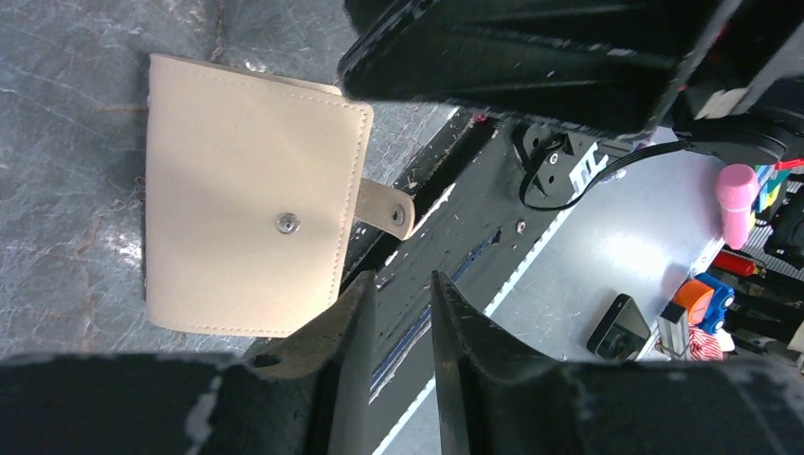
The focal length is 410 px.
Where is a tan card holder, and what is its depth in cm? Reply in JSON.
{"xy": [258, 139], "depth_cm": 15.8}
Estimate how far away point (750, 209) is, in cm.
56.2
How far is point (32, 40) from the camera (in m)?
0.13
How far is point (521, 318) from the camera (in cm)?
37.0
